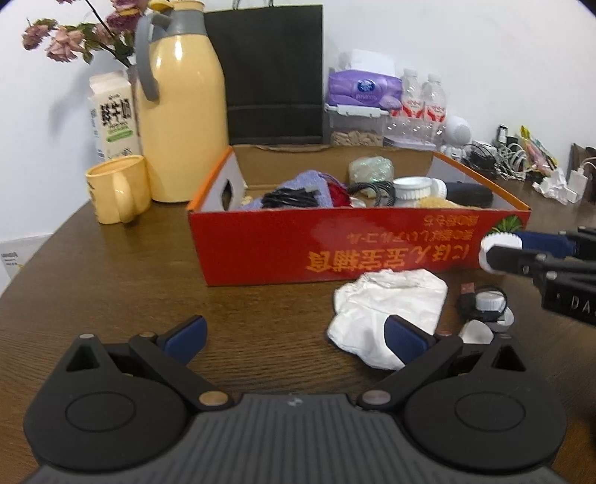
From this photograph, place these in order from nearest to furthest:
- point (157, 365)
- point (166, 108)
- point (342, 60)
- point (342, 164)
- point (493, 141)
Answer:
point (157, 365), point (166, 108), point (342, 164), point (342, 60), point (493, 141)

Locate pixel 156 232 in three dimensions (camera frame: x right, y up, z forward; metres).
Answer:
(-0.173, 0.021, 0.315)

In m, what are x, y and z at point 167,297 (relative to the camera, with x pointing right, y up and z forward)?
(-0.111, -0.042, 0.220)

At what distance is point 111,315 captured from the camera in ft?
0.65

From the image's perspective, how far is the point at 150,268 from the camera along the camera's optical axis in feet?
0.83

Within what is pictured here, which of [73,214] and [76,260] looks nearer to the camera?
[76,260]

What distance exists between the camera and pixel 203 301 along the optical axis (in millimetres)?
217

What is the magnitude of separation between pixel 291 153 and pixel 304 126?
13.2cm

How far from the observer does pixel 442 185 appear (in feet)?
0.88

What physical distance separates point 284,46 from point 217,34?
12.7 cm

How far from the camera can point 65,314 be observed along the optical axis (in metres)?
0.19

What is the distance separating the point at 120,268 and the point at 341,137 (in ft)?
1.41

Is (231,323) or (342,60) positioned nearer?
(231,323)

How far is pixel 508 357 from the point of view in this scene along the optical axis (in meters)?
0.07

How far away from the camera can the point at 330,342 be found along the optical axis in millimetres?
183

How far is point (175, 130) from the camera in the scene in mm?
333

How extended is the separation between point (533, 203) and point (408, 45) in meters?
0.46
